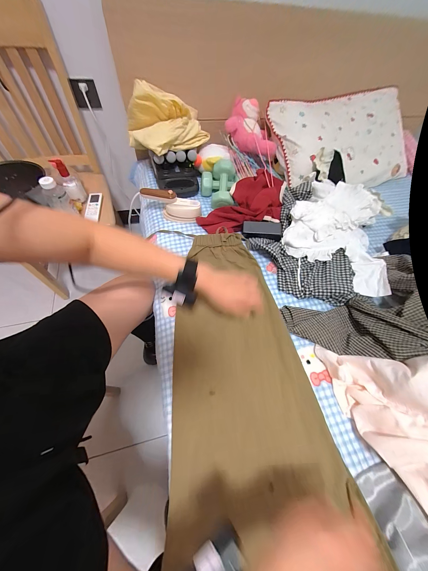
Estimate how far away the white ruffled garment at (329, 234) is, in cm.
65.3
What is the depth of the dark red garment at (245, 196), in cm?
72.8
